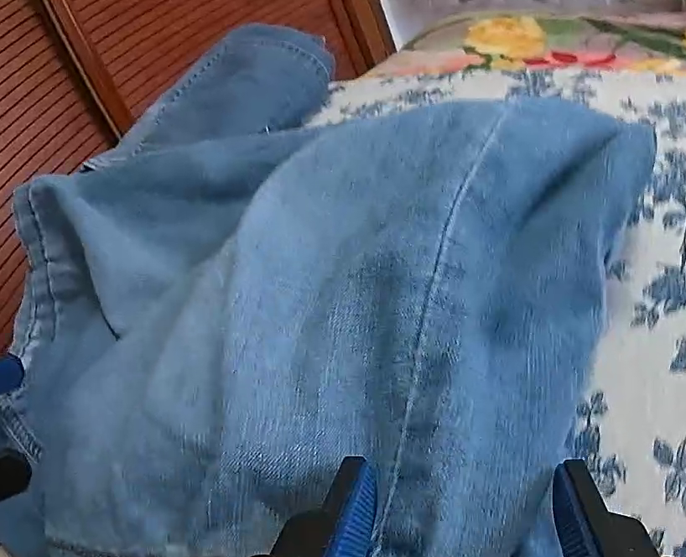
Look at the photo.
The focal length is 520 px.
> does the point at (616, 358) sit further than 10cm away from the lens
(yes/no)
yes
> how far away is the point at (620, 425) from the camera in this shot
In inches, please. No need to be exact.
The point at (620, 425) sits about 7in away.
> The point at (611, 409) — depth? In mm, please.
176mm from the camera.
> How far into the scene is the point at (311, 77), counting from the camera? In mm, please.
I'd say 531mm.
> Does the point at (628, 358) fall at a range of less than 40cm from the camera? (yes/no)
yes
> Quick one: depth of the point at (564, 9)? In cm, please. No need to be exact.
Roughly 194cm.
